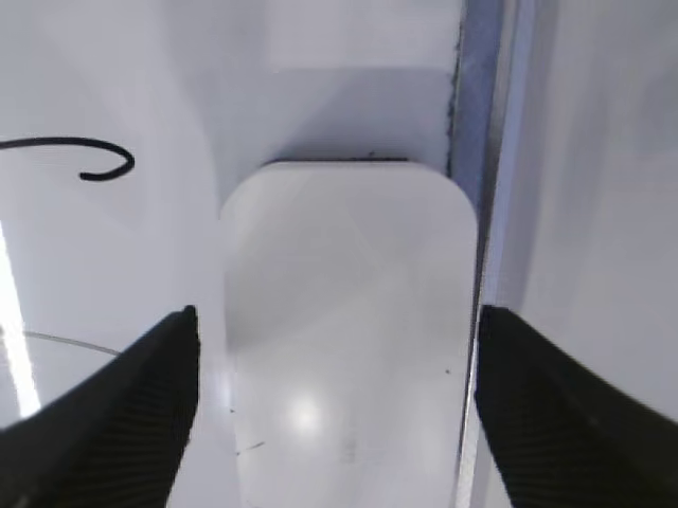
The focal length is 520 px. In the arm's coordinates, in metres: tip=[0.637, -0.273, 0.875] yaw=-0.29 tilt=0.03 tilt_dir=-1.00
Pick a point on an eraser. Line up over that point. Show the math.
Eraser: pixel (350, 234)
Where the gripper would land: (335, 322)
Gap right in the image: about 0.004 m
Gap up in the image: about 0.023 m
Image right, in the arm's axes = (cos(yaw), sin(yaw)) = (cos(-0.29), sin(-0.29)) = (0.958, -0.286)
Image up, in the arm's axes = (-sin(yaw), cos(yaw)) = (0.286, 0.958)
Move = gap right * image right + gap up * image up = 0.004 * (0.958, -0.286) + 0.023 * (0.286, 0.958) = (0.010, 0.021) m
Target = tip + move = (0.637, -0.273) + (0.010, 0.021) = (0.647, -0.252) m
Distance to move = sqrt(0.010^2 + 0.021^2) = 0.023 m
Lined up before the move (within 0.02 m)? 0.023 >= 0.02, so no
